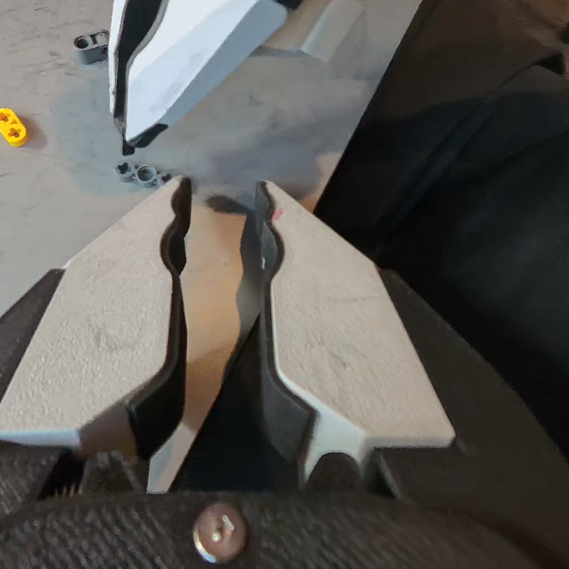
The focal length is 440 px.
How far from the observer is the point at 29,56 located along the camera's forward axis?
5.97 inches

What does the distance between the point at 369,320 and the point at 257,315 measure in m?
0.068

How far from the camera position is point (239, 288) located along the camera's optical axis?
0.492 ft

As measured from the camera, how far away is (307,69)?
6.95 inches

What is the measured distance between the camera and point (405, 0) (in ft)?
0.645

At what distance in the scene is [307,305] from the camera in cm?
8.8

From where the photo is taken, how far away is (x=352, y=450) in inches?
2.72

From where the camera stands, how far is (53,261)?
5.43 inches

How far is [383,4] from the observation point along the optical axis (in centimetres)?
19.3

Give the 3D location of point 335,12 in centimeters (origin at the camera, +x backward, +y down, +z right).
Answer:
(-12.0, -7.9, 1.4)

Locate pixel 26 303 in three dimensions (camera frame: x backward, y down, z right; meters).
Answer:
(-0.081, 0.003, -0.051)

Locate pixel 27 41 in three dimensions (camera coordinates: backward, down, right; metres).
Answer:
(-0.153, -0.098, -0.104)

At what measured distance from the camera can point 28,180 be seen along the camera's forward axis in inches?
5.57
